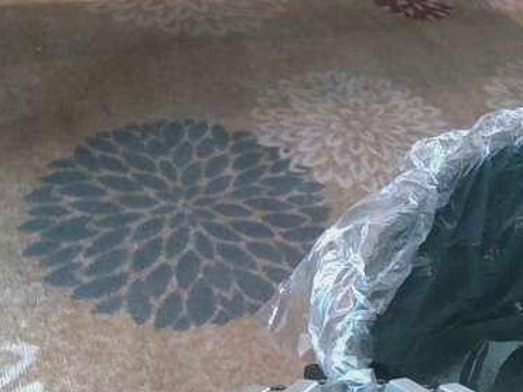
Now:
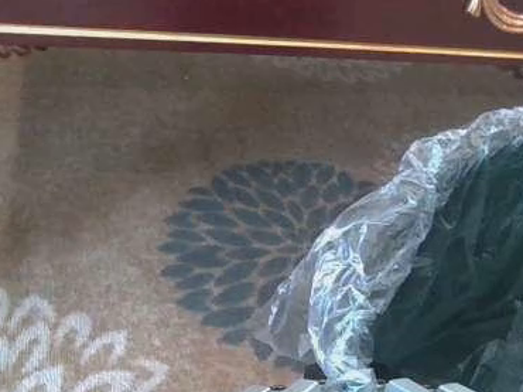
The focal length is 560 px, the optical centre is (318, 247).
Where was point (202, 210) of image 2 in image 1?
[66, 182]
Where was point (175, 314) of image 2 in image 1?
[43, 293]
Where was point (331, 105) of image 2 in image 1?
[201, 59]
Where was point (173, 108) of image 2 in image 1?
[25, 81]
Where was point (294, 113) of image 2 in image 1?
[161, 72]
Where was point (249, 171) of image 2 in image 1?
[115, 137]
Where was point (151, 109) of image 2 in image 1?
[1, 85]
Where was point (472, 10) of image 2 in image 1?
out of view
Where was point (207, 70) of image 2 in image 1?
[62, 37]
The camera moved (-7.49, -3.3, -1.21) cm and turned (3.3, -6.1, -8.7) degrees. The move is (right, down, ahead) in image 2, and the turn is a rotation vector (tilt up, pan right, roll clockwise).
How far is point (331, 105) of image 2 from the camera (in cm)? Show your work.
Same point in image 1: (201, 59)
Lens distortion: small
With the camera's turn undone = (201, 59) rotated by (-3.3, 6.1, 8.7) degrees = (290, 86)
Shift in x = 290 - 331 = -41 px
Pixels from centre = 290 - 318 = -28 px
Depth = (focal length × move right - pixels from centre × move ahead) / shift = (560 × (-7.49) - (-28) × (-1.21)) / (-41) = (-4194.4 - 33.88) / (-41) = -4228.28 / (-41) = 103.1 cm
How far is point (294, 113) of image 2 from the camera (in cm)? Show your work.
Same point in image 1: (161, 72)
Lens distortion: small
With the camera's turn undone = (161, 72) rotated by (-3.3, 6.1, 8.7) degrees = (250, 94)
Shift in x = 250 - 294 = -44 px
Pixels from centre = 250 - 318 = -68 px
Depth = (focal length × move right - pixels from centre × move ahead) / shift = (560 × (-7.49) - (-68) × (-1.21)) / (-44) = (-4194.4 - 82.28) / (-44) = -4276.68 / (-44) = 97.2 cm
